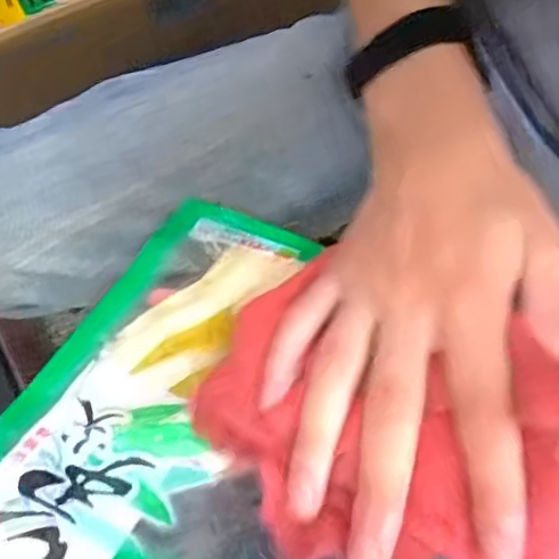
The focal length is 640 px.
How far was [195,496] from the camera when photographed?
0.841 feet

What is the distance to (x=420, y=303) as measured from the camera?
0.876 ft

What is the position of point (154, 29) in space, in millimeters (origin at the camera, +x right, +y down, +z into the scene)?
(-125, -252, 613)

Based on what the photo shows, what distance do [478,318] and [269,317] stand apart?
0.282ft

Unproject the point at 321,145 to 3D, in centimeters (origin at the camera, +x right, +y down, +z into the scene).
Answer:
(2.7, -8.9, 42.5)

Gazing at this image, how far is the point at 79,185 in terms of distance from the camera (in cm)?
37.5

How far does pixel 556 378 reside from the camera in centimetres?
23.8

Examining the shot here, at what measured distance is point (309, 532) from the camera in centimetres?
24.0

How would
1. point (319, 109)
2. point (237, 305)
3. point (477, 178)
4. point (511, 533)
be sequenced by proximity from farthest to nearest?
point (319, 109) > point (237, 305) > point (477, 178) > point (511, 533)

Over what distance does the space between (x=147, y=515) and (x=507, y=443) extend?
0.423 ft

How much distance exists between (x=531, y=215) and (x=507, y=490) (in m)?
0.109

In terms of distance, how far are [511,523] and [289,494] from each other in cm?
7.2

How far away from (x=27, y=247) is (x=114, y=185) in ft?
0.208

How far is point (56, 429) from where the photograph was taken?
0.271 m

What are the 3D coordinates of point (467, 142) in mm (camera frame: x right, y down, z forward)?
(84, -63, 299)

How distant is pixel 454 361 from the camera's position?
254mm

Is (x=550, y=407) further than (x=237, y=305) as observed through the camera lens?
No

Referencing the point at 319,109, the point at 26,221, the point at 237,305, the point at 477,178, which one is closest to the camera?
the point at 477,178

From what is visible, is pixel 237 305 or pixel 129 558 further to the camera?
pixel 237 305

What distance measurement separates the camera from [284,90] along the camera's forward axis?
410 millimetres

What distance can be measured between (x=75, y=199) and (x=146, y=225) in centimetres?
4.8

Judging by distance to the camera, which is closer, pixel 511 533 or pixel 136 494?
pixel 511 533

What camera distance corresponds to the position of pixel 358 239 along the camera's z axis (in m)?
0.301
